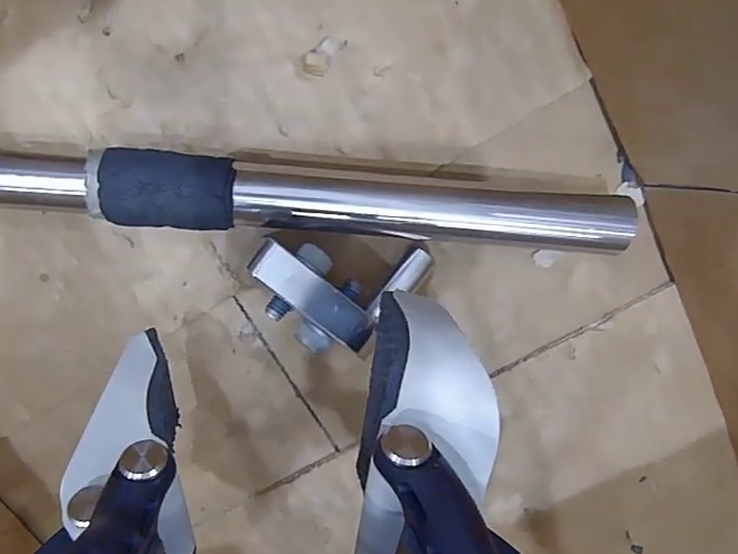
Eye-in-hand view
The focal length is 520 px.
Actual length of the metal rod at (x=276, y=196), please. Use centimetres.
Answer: approximately 10.9 cm
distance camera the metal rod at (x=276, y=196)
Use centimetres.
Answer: approximately 13.6 cm
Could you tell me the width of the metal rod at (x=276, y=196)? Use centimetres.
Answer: approximately 1.6 cm
